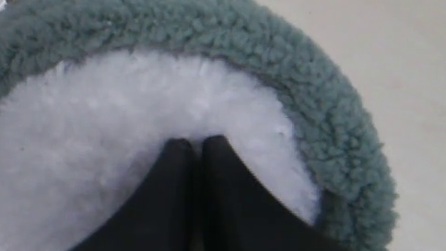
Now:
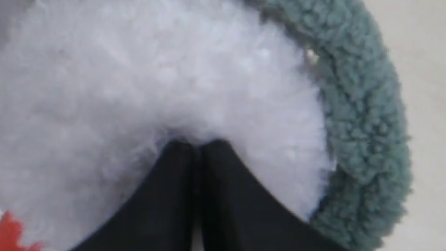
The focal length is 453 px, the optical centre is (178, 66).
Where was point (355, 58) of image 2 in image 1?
[305, 85]
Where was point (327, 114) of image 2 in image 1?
[300, 140]
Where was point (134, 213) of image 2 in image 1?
on the gripper
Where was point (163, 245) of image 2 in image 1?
on the gripper
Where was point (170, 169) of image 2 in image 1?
on the gripper
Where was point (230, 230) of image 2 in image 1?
on the gripper
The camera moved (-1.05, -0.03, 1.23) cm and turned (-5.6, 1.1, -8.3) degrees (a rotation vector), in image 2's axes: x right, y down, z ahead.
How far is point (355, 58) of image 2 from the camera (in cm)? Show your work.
In image 1: (305, 85)
Lens distortion: small
Corrected for the turn = (305, 85) rotated by (5.6, -1.1, 8.3) degrees = (295, 58)
Disparity in x = 295 - 355 = -60 px
Pixels from centre = 295 - 178 = 117 px
Depth = (focal length * move right - pixels from centre * move ahead) / disparity = (453 * (-1.05) - 117 * 1.23) / (-60) = (-475.65 - 143.91) / (-60) = -619.56 / (-60) = 10.3 cm
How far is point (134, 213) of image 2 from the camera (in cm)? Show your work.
In image 1: it moves with the camera, so can't triangulate
Depth: about 8.0 cm
